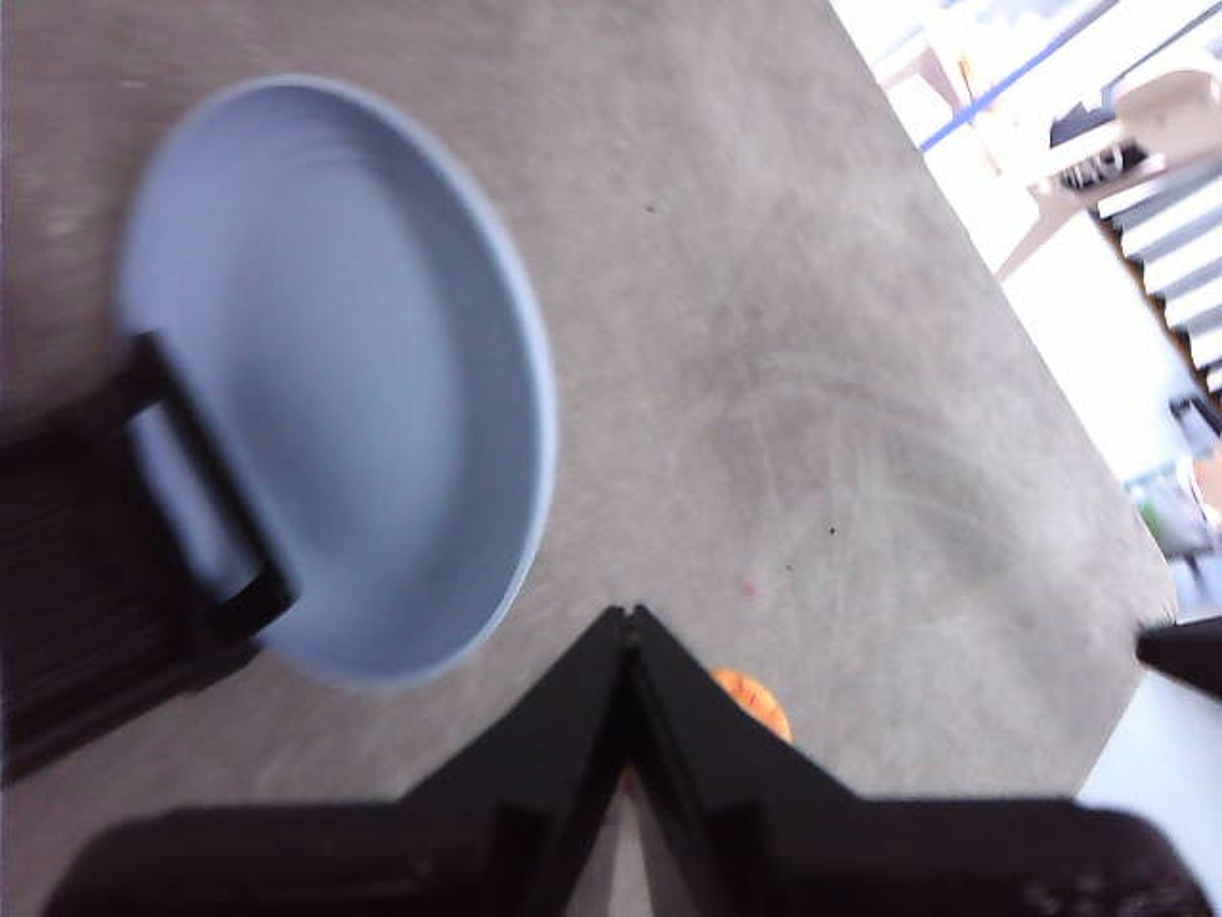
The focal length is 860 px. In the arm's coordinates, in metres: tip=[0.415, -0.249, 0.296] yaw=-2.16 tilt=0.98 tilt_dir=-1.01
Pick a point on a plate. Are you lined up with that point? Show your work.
Plate: pixel (329, 281)
Going straight down, the gripper lands at: (259, 841)
Offset right in the picture ≈ -0.028 m (as if seen from straight overhead; perspective puts the point's pixel right of the landing spot)
Offset up in the picture ≈ 0.179 m
Picture right, in the arm's axes = (cos(yaw), sin(yaw)) = (cos(-2.16), sin(-2.16)) = (-0.556, -0.831)
Picture up, in the arm's axes = (-sin(yaw), cos(yaw)) = (0.831, -0.556)
Move = offset right * picture right + offset up * picture up = -0.028 * (-0.556, -0.831) + 0.179 * (0.831, -0.556) = (0.164, -0.076) m
New position = tip + move = (0.415, -0.249) + (0.164, -0.076) = (0.579, -0.325) m
Distance to move = sqrt(0.164^2 + (-0.076)^2) = 0.181 m
Lined up (within 0.02 m)? 0.181 >= 0.02, so no
